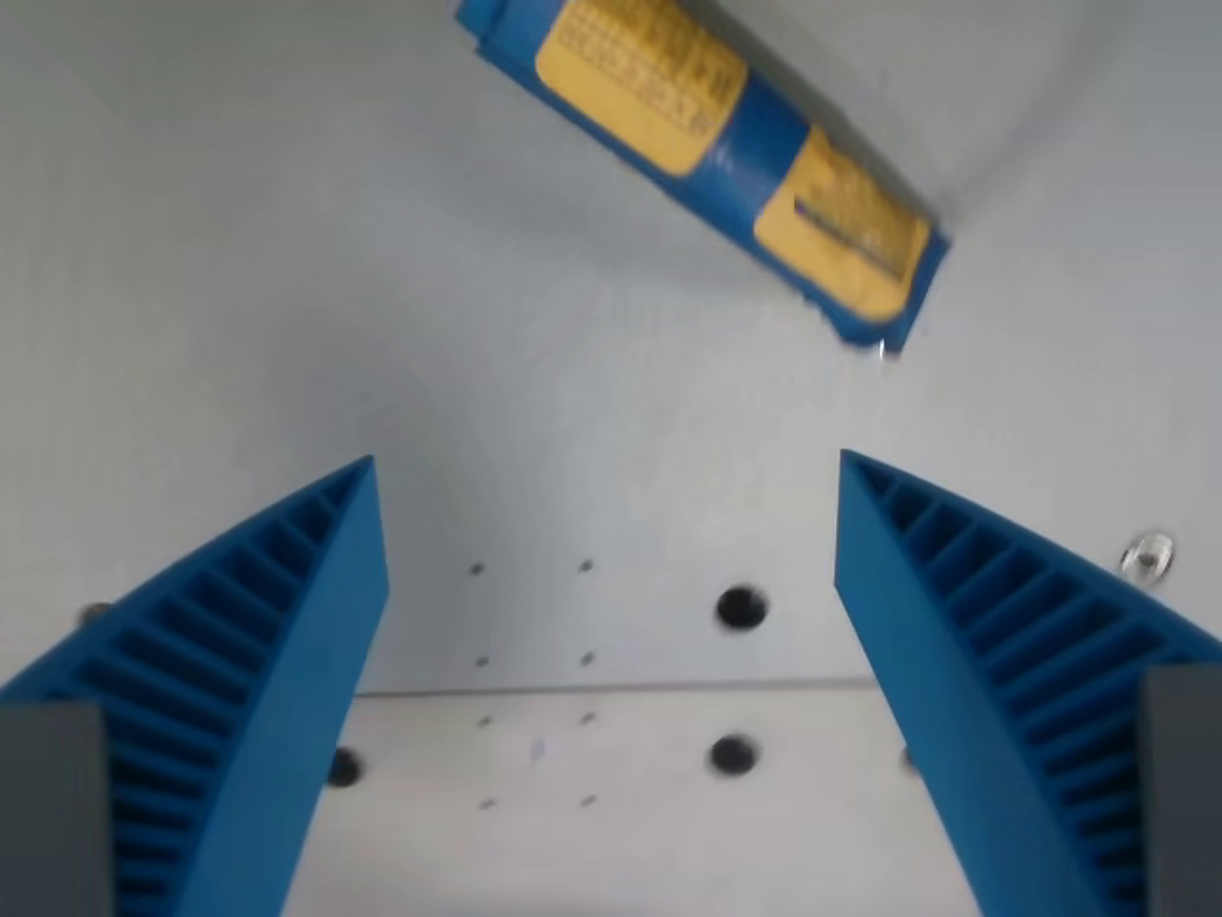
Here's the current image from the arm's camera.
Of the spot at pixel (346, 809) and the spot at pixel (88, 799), the spot at pixel (88, 799) is higher.
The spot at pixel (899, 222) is 2.0 cm above the table.
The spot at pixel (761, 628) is 0.0 cm above the table.
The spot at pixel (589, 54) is 2.6 cm above the table.
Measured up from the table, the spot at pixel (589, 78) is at 2.5 cm.
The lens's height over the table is 33.2 cm.
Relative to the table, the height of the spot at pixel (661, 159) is 2.3 cm.
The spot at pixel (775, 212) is 2.6 cm above the table.
